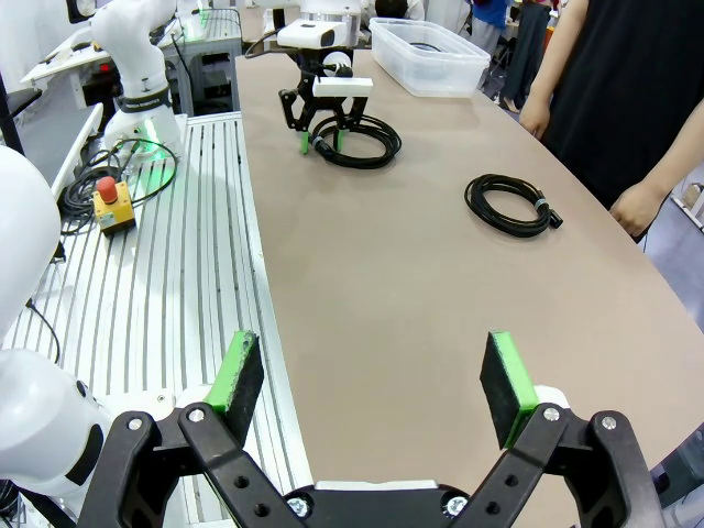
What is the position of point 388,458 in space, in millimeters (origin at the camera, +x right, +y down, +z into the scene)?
(31, 160, 322)

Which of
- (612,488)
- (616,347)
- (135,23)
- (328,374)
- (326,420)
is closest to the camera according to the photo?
(612,488)

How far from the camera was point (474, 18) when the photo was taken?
2.62 m

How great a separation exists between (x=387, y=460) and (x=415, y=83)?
30.15 inches

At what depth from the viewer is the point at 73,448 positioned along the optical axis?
9.20 inches

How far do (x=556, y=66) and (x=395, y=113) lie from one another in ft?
1.43

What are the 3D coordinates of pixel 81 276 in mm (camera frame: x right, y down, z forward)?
(-491, 4, 605)

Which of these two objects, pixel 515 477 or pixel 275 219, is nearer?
pixel 515 477

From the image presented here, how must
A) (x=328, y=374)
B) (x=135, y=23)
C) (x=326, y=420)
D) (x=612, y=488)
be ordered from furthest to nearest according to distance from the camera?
(x=135, y=23) → (x=328, y=374) → (x=326, y=420) → (x=612, y=488)

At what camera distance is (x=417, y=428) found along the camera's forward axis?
0.34m

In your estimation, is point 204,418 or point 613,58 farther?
point 613,58

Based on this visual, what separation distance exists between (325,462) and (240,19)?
2.43 meters

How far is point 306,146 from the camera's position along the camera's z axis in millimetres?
629

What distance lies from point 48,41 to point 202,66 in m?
1.44

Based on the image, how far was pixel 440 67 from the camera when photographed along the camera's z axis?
2.531ft

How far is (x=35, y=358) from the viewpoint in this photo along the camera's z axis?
0.23 metres

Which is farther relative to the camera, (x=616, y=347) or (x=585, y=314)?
(x=585, y=314)

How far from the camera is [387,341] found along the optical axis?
405 millimetres

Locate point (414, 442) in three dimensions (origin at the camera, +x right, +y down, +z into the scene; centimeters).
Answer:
(5.5, 15.1, 33.3)

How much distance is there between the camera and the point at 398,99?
0.81 m

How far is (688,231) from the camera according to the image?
2198 millimetres

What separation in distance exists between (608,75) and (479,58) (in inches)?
11.61

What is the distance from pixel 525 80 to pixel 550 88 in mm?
2633
